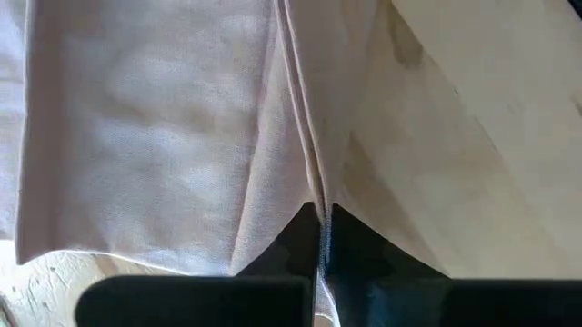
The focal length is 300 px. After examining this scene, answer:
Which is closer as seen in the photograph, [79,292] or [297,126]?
[297,126]

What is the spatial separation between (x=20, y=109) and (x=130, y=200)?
7.0 centimetres

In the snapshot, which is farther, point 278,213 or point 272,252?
point 278,213

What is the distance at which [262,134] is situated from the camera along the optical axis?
0.129 metres

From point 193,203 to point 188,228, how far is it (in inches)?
0.47

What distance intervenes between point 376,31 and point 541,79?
0.070 metres

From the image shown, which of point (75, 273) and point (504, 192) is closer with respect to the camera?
point (504, 192)

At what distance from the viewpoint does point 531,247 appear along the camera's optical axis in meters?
0.125

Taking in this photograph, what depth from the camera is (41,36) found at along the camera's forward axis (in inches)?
5.28

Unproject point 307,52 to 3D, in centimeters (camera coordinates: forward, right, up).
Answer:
(12.1, 0.6, 4.7)

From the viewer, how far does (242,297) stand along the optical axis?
0.034m

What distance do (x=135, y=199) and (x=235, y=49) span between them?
8.5 centimetres

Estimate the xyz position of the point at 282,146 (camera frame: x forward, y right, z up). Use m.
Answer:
(0.127, -0.005, 0.008)

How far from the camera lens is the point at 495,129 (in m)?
0.123

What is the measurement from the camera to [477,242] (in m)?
0.127

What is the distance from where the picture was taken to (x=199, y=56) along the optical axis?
12.9cm

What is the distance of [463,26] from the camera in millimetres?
121
